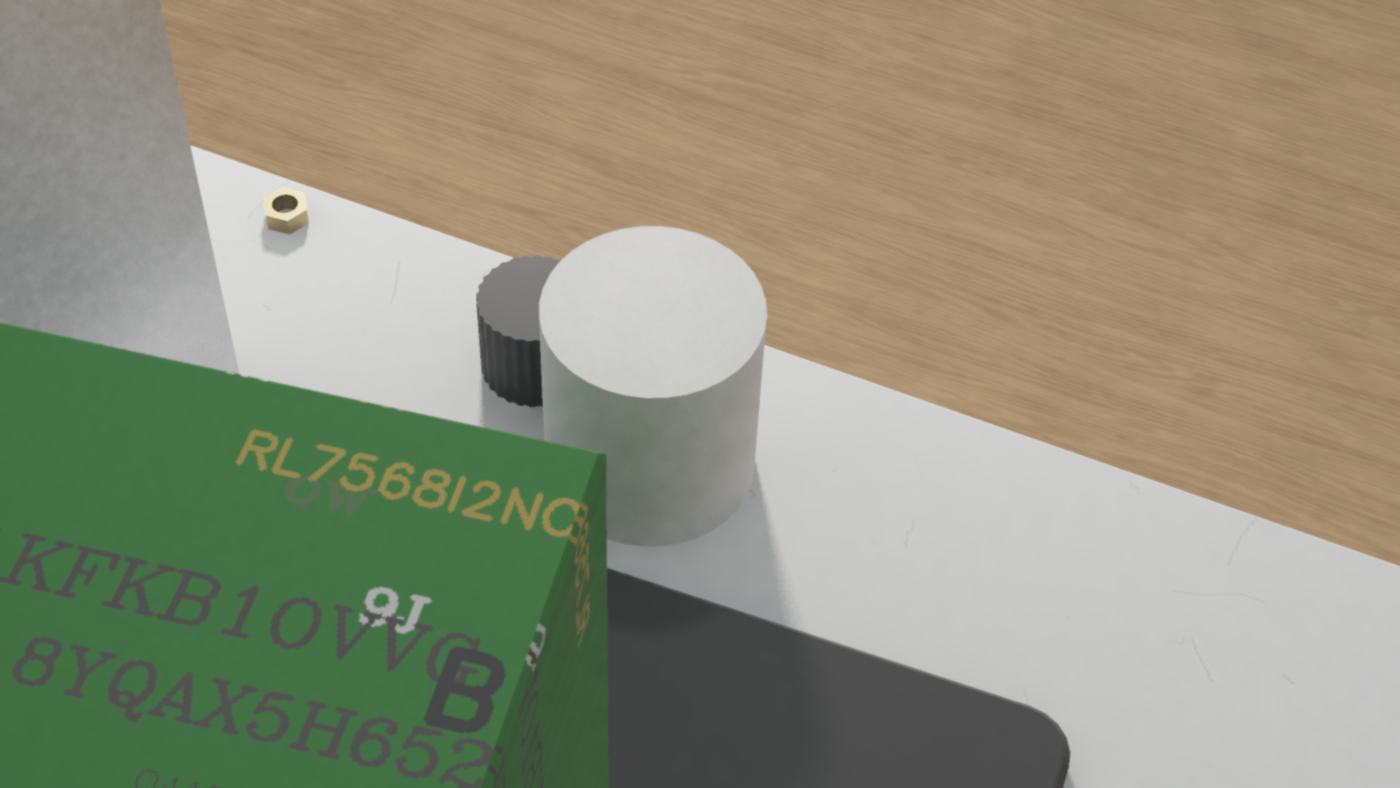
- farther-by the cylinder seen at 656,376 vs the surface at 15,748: 182 mm
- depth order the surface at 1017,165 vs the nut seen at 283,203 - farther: The surface at 1017,165
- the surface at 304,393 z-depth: 270 mm
